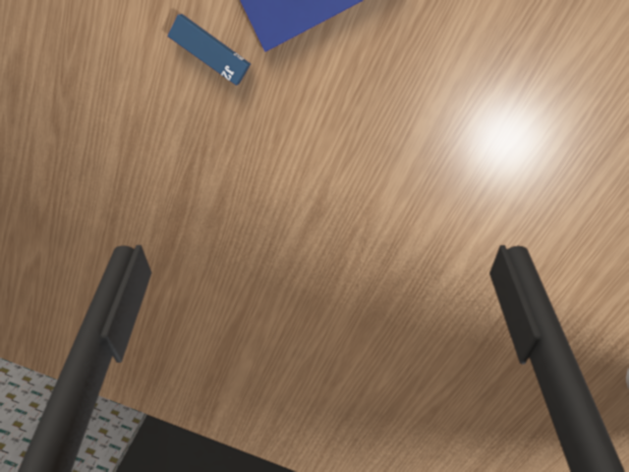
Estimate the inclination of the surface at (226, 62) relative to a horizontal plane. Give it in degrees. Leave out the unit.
0
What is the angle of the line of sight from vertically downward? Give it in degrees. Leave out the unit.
27
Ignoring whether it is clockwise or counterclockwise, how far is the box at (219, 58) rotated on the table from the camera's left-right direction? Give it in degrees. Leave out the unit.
35
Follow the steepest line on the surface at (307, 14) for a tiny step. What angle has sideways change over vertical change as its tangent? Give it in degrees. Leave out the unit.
90
